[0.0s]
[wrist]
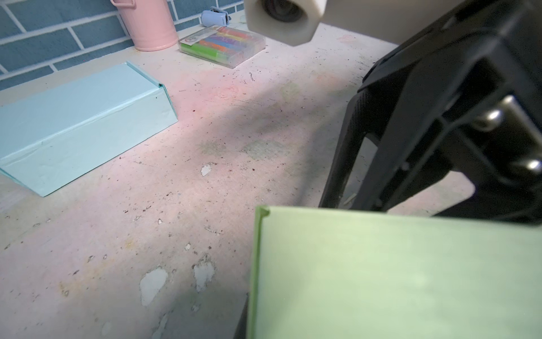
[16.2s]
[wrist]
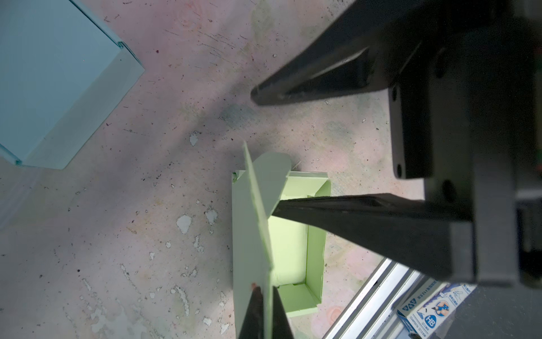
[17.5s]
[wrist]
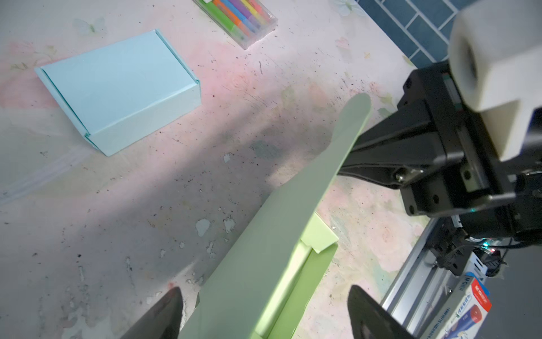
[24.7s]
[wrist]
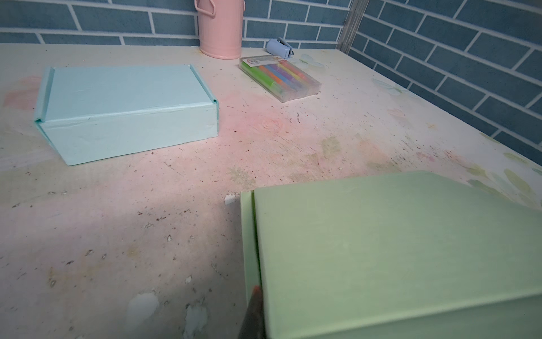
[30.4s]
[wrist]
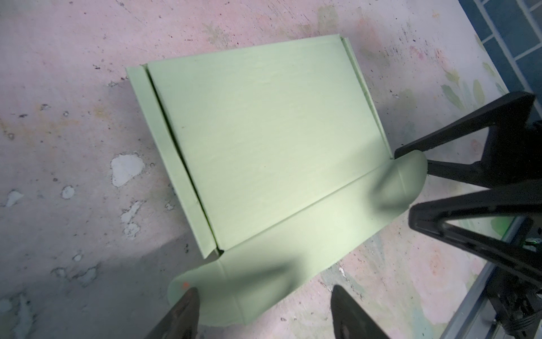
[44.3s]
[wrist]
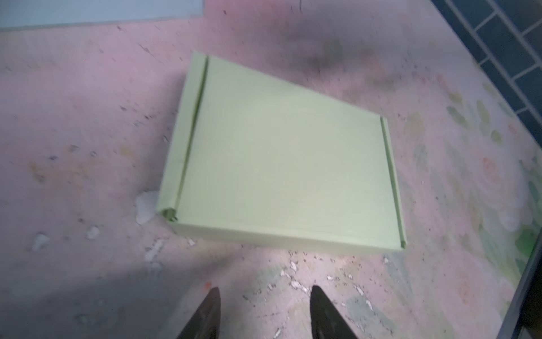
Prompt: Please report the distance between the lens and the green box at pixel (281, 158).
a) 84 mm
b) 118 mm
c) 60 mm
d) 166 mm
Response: b

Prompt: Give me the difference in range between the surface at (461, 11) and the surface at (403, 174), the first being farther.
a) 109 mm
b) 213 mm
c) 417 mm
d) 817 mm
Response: b

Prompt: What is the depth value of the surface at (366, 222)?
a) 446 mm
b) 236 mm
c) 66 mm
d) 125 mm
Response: d

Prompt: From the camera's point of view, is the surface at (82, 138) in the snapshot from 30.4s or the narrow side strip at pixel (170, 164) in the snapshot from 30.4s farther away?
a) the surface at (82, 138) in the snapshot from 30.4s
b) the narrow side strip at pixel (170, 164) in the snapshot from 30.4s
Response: a

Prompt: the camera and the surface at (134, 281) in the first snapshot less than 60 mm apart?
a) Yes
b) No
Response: b

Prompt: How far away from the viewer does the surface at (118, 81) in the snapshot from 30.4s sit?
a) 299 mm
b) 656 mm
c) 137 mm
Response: c

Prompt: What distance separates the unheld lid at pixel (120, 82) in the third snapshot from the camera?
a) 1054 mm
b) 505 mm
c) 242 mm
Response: c

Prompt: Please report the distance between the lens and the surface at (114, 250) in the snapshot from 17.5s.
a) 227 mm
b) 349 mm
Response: a

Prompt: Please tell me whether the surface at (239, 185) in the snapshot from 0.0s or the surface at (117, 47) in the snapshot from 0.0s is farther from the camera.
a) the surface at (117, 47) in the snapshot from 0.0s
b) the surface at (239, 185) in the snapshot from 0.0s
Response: a

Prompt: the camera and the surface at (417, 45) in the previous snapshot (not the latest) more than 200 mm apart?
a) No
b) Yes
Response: b

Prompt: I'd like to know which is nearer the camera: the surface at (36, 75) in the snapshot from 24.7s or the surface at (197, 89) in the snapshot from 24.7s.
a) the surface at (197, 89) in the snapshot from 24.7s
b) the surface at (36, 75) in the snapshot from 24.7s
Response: a

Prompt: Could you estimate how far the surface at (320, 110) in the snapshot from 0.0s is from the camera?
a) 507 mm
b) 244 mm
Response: b

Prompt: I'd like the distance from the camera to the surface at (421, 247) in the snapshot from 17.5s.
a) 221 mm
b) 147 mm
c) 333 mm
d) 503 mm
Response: c

